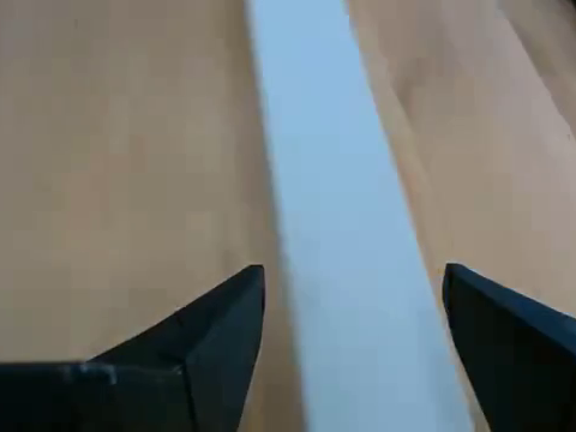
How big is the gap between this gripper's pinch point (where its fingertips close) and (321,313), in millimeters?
36

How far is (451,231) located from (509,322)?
92mm

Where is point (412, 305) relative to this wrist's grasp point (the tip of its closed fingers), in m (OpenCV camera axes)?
(0.027, 0.015, 0.034)

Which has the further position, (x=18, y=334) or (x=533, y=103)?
(x=533, y=103)

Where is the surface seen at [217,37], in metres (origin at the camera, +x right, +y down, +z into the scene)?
(-0.035, -0.089, 0.198)

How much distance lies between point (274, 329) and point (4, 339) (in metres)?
0.083

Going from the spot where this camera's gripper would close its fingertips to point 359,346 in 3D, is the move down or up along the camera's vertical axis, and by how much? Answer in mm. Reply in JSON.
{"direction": "down", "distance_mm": 27}

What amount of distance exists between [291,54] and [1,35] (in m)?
0.131

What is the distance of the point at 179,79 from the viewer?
0.183 metres

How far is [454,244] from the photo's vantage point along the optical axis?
6.12 inches

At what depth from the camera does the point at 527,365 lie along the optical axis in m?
0.066

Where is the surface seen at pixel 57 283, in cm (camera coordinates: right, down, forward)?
(-7.7, 2.3, 13.7)

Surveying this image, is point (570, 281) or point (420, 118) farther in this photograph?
point (420, 118)

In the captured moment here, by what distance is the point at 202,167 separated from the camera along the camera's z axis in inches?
6.39

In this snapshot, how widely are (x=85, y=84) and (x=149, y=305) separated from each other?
4.16 inches

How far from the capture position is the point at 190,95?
0.180 metres

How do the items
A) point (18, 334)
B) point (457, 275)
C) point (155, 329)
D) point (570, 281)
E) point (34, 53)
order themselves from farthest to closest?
1. point (34, 53)
2. point (570, 281)
3. point (18, 334)
4. point (457, 275)
5. point (155, 329)

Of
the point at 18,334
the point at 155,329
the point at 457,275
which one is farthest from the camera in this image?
the point at 18,334

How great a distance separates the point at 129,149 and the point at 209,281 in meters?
0.066

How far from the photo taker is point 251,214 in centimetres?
15.4

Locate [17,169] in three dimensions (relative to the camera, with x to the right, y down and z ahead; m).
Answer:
(-0.102, -0.017, 0.155)

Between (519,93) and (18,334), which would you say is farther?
(519,93)

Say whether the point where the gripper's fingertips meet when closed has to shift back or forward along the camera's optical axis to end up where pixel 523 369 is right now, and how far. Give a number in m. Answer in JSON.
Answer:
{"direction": "back", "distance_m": 0.041}

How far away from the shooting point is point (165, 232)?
5.83 inches

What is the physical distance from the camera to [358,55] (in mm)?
201

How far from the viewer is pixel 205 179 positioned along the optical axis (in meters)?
0.160
